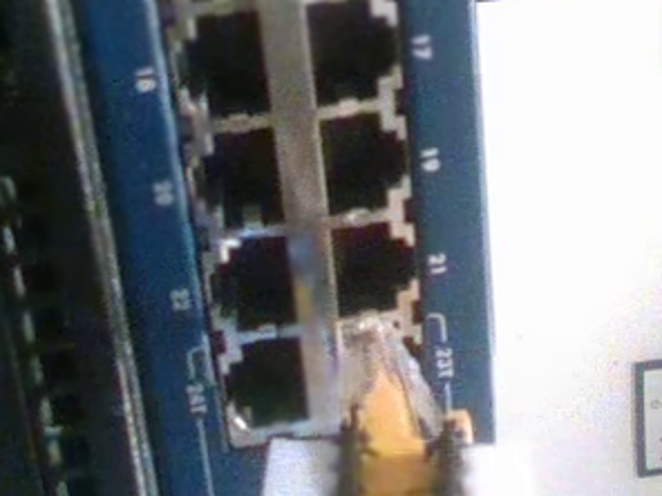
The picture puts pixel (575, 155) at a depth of 2895 mm.
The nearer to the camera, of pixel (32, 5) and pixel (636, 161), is pixel (32, 5).
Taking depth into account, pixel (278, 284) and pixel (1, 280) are 33 mm apart.
